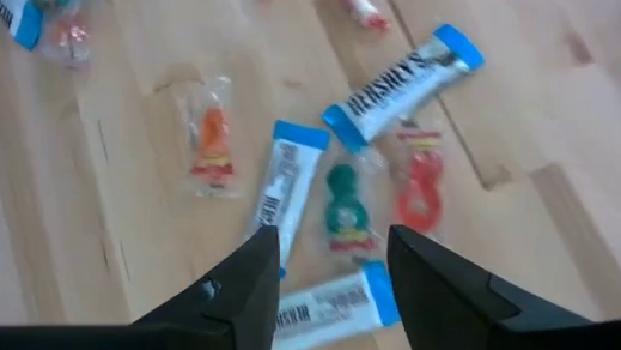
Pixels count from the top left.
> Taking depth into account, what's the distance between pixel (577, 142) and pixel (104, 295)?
~29.2 cm
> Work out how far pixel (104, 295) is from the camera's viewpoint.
~24.1 cm
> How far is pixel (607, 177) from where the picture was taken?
~20.7 cm
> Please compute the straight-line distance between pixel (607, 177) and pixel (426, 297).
~18.4 cm
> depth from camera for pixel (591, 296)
~19.8 cm
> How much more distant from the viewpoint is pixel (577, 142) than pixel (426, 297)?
~13.1 cm
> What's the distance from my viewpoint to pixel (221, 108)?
~24.7 cm
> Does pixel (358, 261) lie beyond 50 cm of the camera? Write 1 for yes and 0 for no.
0
